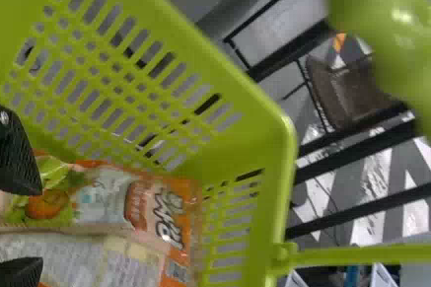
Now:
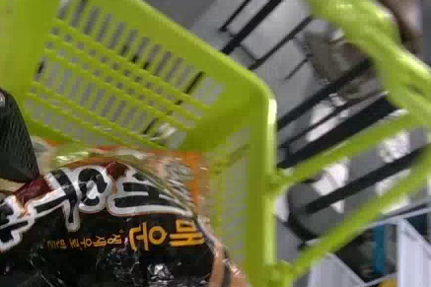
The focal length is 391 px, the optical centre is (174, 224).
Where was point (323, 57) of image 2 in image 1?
[322, 84]
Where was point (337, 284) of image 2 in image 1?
out of view
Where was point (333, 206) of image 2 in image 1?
[311, 235]
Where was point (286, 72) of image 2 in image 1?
[284, 93]
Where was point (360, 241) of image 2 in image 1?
[332, 270]
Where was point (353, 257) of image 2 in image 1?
[322, 286]
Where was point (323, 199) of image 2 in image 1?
[302, 227]
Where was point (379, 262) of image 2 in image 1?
out of view
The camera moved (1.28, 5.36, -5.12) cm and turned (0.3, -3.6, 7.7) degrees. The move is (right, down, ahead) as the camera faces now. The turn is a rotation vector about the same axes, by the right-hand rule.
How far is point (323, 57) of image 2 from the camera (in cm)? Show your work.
Match in image 1: (322, 84)
Lens distortion: small
With the camera's turn undone = (322, 84) rotated by (-0.3, 3.6, -7.7) degrees = (330, 62)
Parallax in x = 330 - 323 = 7 px, too small to triangulate
Estimated depth ≈ 199.6 cm
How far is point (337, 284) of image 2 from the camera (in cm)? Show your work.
Match in image 1: out of view, so can't triangulate
Estimated depth ≈ 191.0 cm
